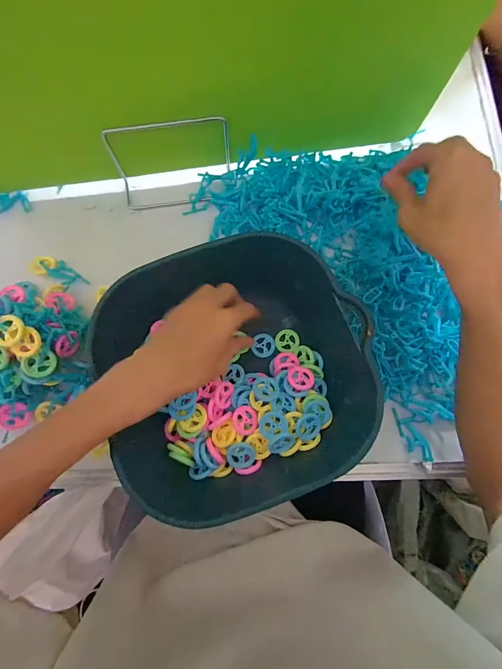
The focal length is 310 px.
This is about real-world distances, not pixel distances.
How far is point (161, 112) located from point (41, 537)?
0.54 meters

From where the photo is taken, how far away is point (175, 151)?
1.476 feet

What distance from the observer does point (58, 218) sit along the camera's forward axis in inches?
16.97

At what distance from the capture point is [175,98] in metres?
0.42

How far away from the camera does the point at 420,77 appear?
367 mm

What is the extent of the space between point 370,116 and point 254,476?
1.584 feet

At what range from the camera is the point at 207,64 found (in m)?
0.41

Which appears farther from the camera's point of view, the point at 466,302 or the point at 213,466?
the point at 213,466

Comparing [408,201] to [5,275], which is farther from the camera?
[5,275]

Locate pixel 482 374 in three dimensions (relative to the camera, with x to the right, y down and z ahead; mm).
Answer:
(204, 36, 273)

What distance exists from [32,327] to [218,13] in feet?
1.42

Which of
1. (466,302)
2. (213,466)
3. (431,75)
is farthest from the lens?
(431,75)

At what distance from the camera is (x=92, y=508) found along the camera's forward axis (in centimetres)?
39.9

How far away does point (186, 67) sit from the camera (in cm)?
40.6

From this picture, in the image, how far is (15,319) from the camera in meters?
0.30

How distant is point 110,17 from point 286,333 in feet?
1.35

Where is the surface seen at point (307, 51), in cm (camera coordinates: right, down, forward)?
(7.3, -36.6, 40.0)

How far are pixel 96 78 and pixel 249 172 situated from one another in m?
0.21

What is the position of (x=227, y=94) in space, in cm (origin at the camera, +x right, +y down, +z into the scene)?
(-3.3, -33.4, 43.1)

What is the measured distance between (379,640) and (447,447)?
0.20 metres

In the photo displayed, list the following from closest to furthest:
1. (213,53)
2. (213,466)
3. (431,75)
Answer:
(213,466), (431,75), (213,53)

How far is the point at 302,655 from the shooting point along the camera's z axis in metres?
0.28

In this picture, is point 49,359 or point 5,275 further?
point 5,275
